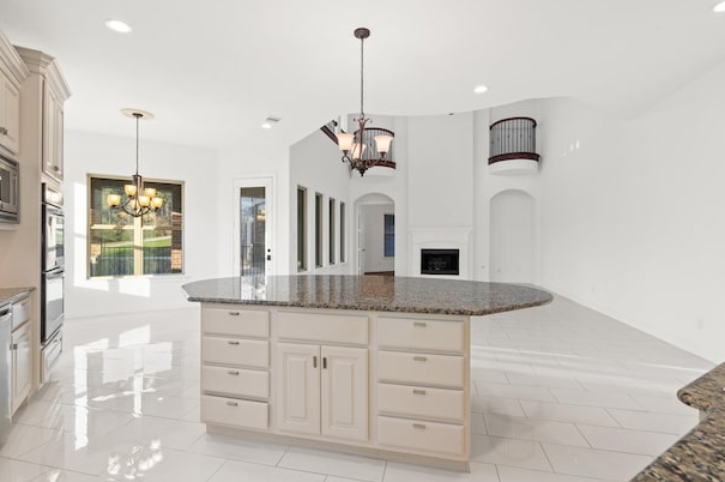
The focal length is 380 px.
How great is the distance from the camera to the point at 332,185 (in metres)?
8.61

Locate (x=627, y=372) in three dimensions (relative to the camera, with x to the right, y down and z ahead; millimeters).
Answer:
(2429, 1204, 3557)

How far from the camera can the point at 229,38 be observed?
9.99ft

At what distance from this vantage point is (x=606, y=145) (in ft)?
19.9

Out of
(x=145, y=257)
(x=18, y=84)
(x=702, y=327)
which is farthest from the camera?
(x=145, y=257)

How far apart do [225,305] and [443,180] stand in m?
8.03

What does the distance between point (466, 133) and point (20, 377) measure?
9256 mm

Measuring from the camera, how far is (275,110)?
4.77 meters

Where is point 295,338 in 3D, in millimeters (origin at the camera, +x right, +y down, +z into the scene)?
(-392, 569, 2238)

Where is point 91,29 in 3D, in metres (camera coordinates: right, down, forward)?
(-2.05, -1.60, 2.88)

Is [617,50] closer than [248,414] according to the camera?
No

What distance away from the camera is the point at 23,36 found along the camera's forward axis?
295 centimetres

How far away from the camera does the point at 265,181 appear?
6.46 metres

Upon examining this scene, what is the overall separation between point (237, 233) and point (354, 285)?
4.42 meters

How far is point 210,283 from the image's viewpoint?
9.46 feet

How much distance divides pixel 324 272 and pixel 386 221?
664 cm

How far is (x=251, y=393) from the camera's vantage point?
2.32m

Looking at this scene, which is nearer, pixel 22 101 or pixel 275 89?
pixel 22 101

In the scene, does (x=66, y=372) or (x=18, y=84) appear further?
(x=66, y=372)

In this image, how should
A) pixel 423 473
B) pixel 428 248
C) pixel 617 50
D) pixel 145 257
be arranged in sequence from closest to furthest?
pixel 423 473 < pixel 617 50 < pixel 145 257 < pixel 428 248

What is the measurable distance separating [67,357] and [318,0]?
415 centimetres

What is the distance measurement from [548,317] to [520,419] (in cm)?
364

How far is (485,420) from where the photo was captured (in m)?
2.64
